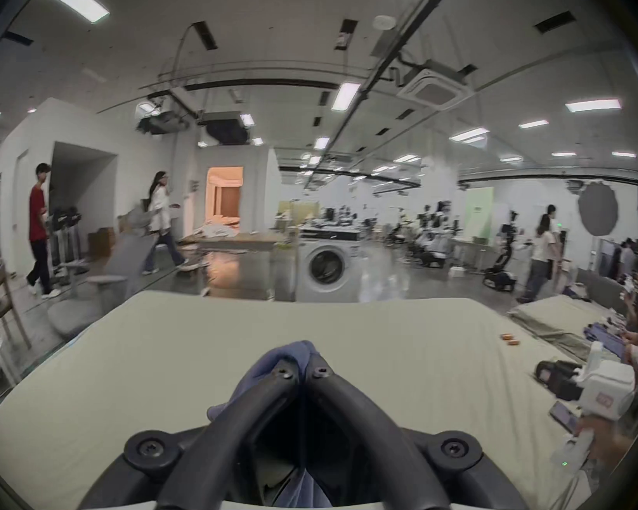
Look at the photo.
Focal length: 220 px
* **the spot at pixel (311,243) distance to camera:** 209 cm
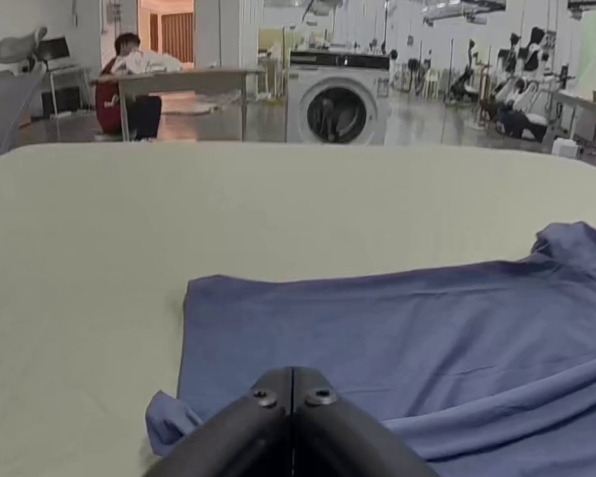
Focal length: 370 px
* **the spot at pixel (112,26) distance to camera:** 538 cm
